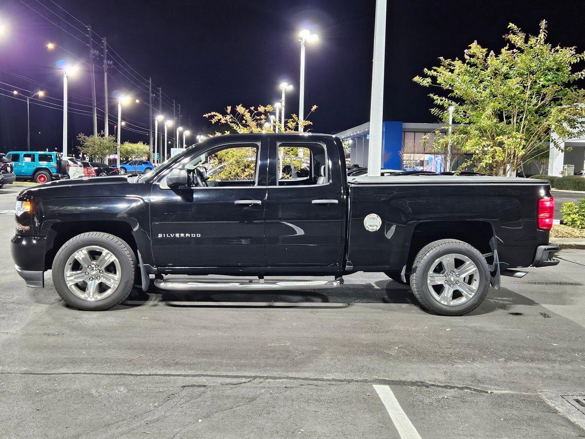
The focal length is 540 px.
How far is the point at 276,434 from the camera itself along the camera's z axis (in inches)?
133

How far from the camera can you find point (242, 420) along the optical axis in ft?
11.6

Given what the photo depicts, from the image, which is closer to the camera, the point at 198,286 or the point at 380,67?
the point at 198,286

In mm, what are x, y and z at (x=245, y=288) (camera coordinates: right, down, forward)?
(-521, 764, 5969)

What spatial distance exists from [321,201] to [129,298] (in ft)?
9.23

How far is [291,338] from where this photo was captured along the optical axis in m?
5.28

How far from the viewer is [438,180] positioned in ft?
19.8

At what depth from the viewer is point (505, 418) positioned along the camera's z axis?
11.9 ft

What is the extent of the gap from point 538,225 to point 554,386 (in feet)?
7.74

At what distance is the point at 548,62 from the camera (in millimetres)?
12492

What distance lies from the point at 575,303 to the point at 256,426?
16.8 feet

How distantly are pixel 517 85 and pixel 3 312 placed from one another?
11459 millimetres

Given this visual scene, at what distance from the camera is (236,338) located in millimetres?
5270

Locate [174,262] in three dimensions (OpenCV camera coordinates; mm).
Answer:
(-1336, 485, 6082)

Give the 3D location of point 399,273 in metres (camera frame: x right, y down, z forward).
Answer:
(1.43, 0.72, 7.18)

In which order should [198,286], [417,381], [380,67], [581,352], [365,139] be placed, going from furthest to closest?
[365,139] → [380,67] → [198,286] → [581,352] → [417,381]

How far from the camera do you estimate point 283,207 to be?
600cm

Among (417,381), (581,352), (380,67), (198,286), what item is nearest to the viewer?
(417,381)

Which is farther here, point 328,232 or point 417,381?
point 328,232

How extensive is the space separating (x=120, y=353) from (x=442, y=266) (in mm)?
3592

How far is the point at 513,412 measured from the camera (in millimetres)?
3729

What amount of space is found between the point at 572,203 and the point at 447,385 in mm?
11287

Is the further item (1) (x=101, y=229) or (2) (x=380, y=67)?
(2) (x=380, y=67)
